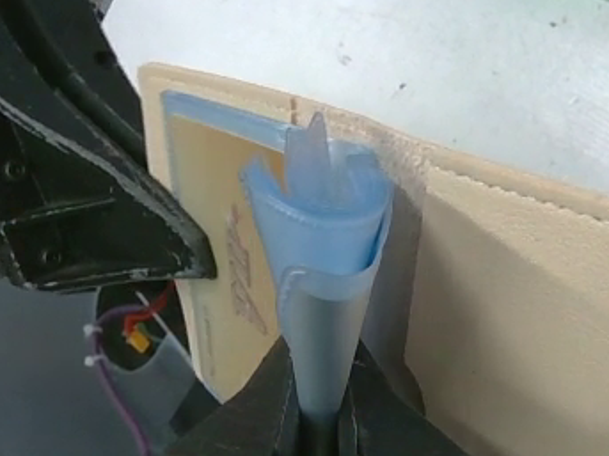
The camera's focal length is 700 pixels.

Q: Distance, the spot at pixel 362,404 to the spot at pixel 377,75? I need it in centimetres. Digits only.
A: 37.9
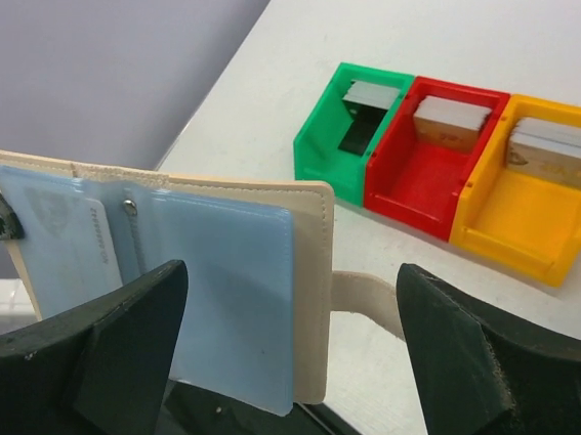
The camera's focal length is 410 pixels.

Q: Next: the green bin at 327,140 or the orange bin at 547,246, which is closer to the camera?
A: orange bin
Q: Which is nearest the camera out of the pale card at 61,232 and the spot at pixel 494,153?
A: pale card at 61,232
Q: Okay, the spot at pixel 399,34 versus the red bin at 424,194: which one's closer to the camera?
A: red bin at 424,194
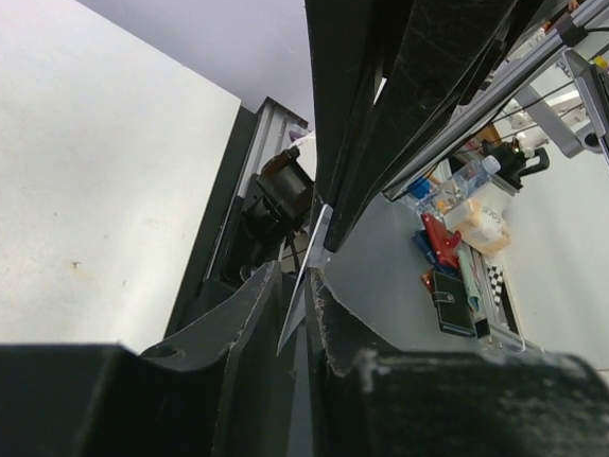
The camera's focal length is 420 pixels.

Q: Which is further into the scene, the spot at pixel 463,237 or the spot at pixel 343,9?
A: spot at pixel 463,237
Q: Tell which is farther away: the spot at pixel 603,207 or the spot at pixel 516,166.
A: spot at pixel 603,207
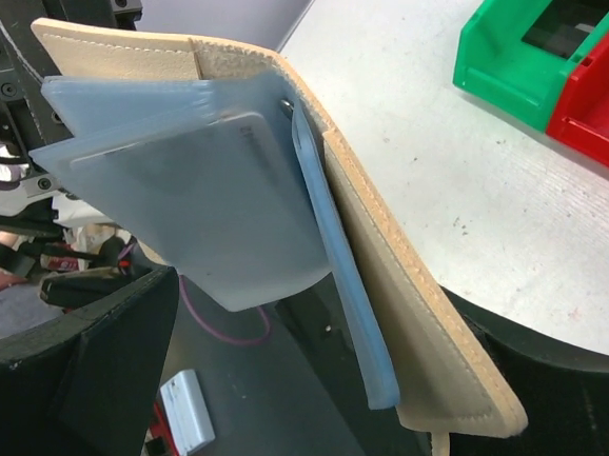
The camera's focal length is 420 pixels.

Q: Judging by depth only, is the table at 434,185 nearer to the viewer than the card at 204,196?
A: nope
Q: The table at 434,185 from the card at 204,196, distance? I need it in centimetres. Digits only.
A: 42.5
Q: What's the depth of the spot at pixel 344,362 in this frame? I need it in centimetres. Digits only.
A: 54.1
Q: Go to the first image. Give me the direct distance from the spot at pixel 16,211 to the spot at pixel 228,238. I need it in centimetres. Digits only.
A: 8.7
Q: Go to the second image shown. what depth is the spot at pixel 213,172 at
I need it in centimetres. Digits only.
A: 73.5
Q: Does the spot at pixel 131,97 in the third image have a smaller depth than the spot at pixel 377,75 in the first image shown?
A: nope
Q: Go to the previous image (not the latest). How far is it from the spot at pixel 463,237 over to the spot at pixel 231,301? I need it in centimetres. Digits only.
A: 86.3
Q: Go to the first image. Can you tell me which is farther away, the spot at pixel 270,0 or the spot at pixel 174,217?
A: spot at pixel 270,0
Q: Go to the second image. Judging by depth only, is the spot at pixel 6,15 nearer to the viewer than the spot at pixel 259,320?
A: nope
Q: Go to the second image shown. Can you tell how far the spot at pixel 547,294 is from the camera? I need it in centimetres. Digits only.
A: 43.0
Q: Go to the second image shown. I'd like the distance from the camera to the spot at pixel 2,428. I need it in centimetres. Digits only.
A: 5.9
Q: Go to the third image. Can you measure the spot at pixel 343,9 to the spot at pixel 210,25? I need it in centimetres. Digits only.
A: 65.0
